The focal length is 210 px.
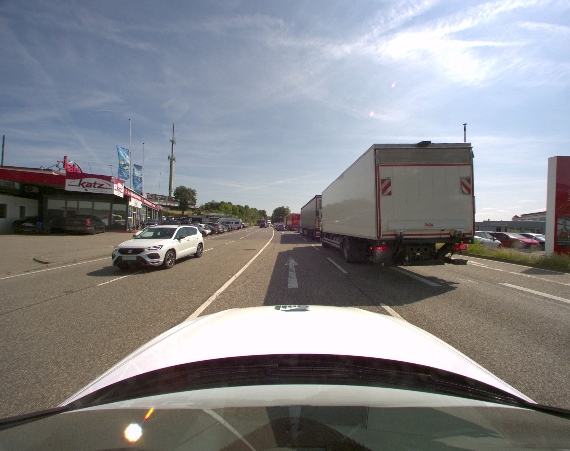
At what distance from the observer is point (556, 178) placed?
28.0ft

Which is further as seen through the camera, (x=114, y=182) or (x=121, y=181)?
(x=121, y=181)

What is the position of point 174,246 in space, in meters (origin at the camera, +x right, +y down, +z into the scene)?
(-4.46, 0.85, 8.28)

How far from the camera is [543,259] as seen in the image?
308 inches

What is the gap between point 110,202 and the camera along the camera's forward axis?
2248 cm

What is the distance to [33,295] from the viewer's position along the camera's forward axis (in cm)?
495

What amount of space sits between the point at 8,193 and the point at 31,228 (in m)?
5.85

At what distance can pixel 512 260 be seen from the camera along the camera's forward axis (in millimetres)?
8641

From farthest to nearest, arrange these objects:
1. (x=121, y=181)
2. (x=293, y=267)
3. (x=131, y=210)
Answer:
(x=131, y=210) > (x=121, y=181) > (x=293, y=267)

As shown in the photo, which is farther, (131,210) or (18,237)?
(131,210)

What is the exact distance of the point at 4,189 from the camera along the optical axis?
17.7 m

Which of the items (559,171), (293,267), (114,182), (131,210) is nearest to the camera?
(293,267)

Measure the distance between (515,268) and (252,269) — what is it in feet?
29.9

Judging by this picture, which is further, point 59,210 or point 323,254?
point 59,210

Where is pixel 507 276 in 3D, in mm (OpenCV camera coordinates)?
(6398, 1506, 6234)

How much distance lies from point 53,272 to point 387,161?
1115 centimetres

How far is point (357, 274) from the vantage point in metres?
6.51

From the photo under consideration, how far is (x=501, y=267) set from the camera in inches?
299

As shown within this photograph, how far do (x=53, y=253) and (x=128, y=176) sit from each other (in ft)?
50.1

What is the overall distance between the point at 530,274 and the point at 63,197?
1301 inches

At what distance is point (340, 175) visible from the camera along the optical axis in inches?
355

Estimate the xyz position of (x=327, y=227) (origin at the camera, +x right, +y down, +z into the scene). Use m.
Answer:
(2.21, 0.19, 12.16)

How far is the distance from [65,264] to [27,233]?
626 inches
